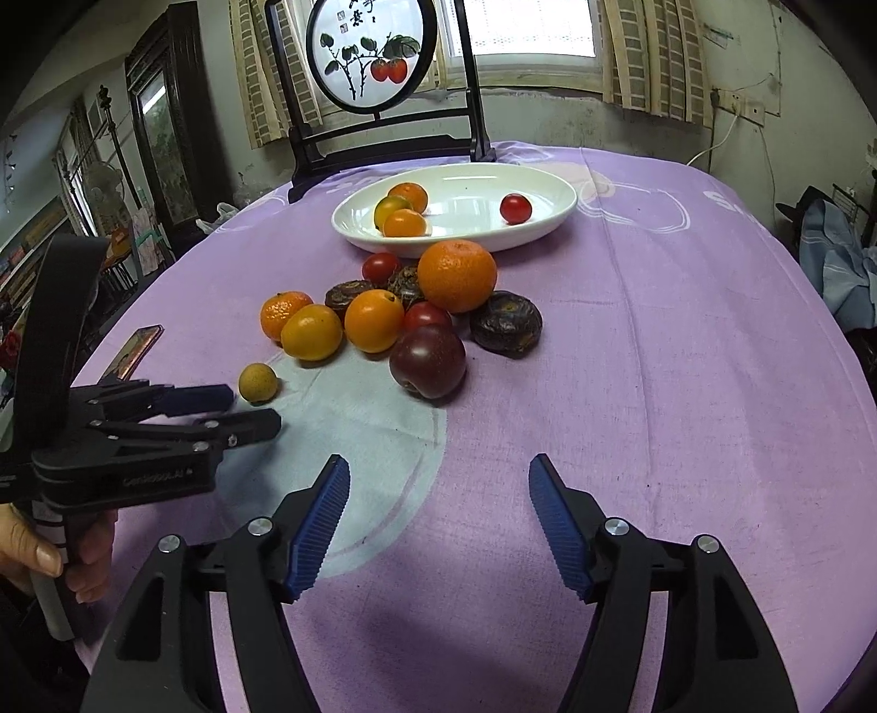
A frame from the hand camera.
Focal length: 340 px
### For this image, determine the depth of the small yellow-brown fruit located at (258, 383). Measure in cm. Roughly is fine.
around 19 cm

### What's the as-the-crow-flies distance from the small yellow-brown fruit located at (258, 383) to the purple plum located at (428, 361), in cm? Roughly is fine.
around 11 cm

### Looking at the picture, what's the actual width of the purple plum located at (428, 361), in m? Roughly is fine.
around 0.04 m

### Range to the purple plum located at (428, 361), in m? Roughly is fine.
around 0.16 m

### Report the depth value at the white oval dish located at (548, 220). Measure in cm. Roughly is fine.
around 24 cm

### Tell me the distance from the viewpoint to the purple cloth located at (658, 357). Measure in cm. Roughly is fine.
around 18 cm

